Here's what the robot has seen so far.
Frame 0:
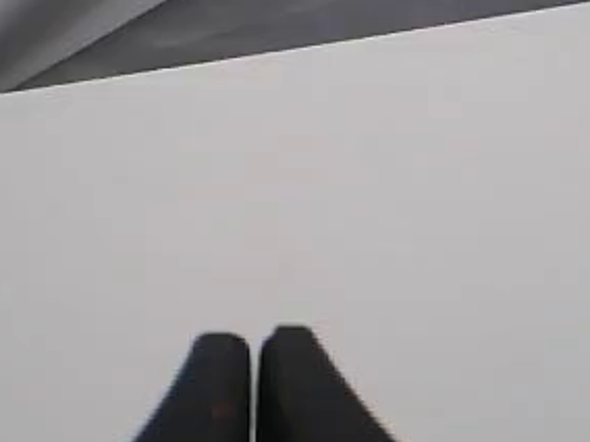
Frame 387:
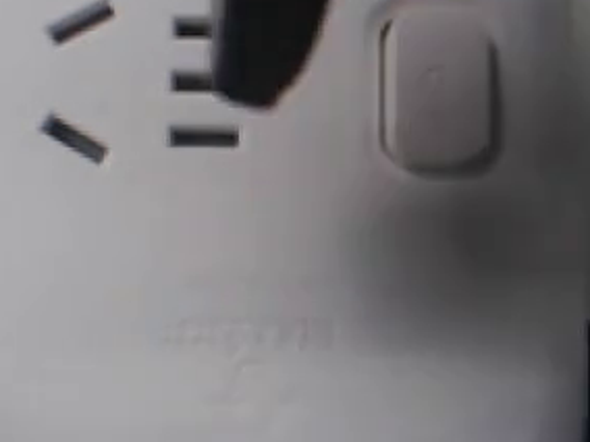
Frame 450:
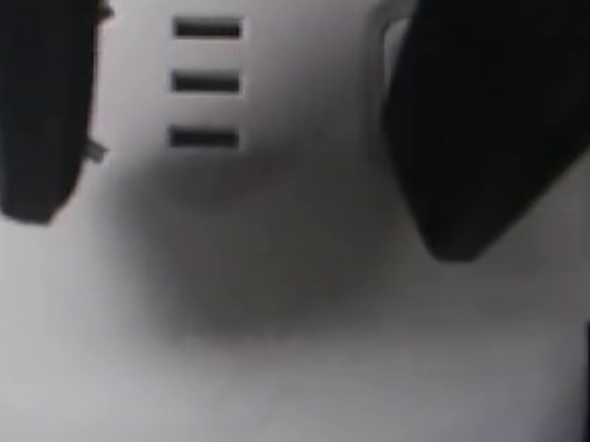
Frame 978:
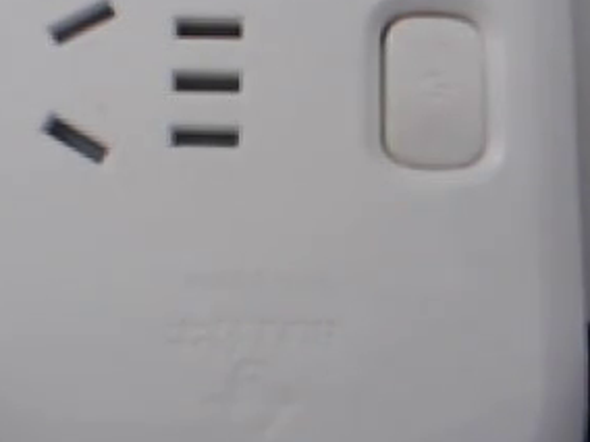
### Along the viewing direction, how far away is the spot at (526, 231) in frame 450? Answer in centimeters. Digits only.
11

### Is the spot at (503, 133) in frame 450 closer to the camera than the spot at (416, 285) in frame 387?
Yes.

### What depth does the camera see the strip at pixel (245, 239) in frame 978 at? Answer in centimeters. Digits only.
11

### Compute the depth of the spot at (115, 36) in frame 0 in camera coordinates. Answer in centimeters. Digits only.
119

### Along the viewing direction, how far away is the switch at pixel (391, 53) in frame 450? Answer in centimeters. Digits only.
11

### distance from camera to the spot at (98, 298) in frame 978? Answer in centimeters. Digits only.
10

